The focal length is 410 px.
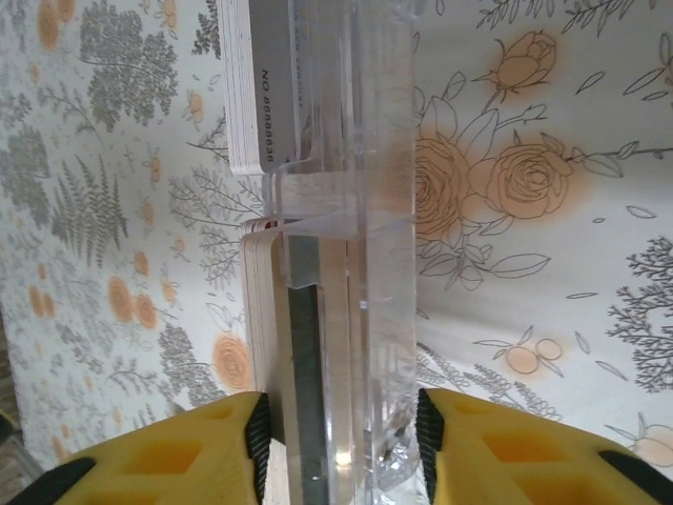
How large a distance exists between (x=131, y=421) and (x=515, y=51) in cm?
41.2

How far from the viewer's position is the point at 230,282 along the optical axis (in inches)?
9.94

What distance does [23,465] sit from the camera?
65.0cm

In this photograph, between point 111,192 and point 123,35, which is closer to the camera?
point 123,35

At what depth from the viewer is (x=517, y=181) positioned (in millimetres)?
146

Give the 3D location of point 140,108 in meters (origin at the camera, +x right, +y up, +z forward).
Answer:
(-0.137, 0.098, 0.280)

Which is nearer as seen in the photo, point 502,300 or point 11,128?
point 502,300

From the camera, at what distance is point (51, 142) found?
37.9 cm

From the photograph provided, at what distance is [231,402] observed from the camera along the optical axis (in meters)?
0.083

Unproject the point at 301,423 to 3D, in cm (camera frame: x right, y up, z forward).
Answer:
(-0.9, -4.0, 9.6)

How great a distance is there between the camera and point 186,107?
0.249 meters

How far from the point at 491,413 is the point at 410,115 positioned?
0.390ft

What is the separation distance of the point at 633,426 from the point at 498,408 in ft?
0.313

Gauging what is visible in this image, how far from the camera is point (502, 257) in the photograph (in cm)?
15.4

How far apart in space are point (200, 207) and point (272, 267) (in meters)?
0.188

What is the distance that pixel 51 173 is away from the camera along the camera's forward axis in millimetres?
391

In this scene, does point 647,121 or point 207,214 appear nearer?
point 647,121
